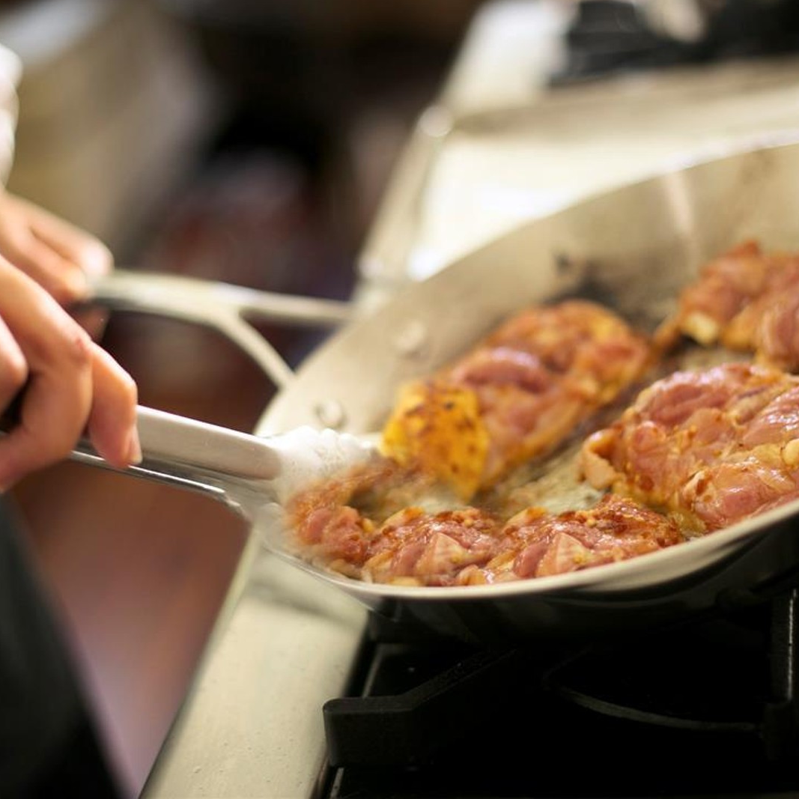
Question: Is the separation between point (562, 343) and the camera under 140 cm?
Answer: Yep

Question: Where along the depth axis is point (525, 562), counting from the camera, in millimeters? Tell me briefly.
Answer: The distance from the camera to point (525, 562) is 601 mm.

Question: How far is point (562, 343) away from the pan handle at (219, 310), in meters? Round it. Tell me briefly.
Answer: Between point (562, 343) and the pan handle at (219, 310), the distance is 0.16 m.

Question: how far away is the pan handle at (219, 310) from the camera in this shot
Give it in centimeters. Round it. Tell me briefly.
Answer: From where the picture was taken, the pan handle at (219, 310) is about 74 cm away.

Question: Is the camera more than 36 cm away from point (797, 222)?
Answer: Yep

